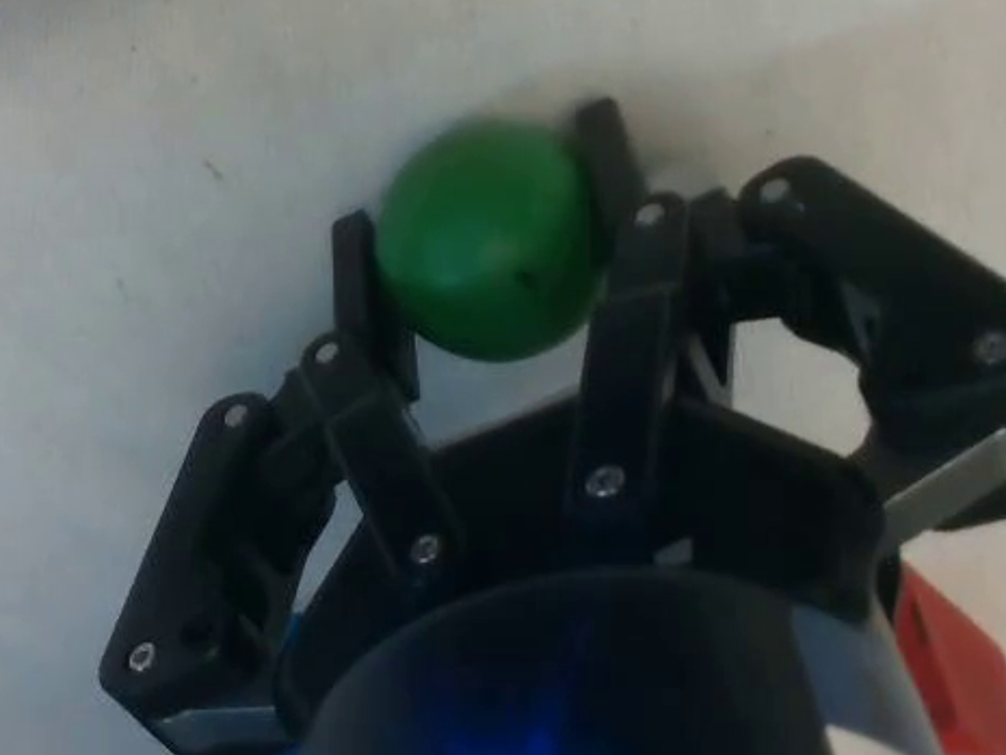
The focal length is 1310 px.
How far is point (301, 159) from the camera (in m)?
0.257
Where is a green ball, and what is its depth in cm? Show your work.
Pixel: (492, 239)
Edges: (468, 123), (505, 362)
Size in pixels = √((505 − 468)² + (362 − 123)²) = 242 px
Physical size ≈ 4.5 cm
Depth = focal length × physical size / size in pixels = 1310 × 4.5 / 242 = 24.4 cm
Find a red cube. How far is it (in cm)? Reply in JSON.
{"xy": [965, 669], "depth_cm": 31.7}
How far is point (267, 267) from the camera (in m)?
0.275
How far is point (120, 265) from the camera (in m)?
0.277
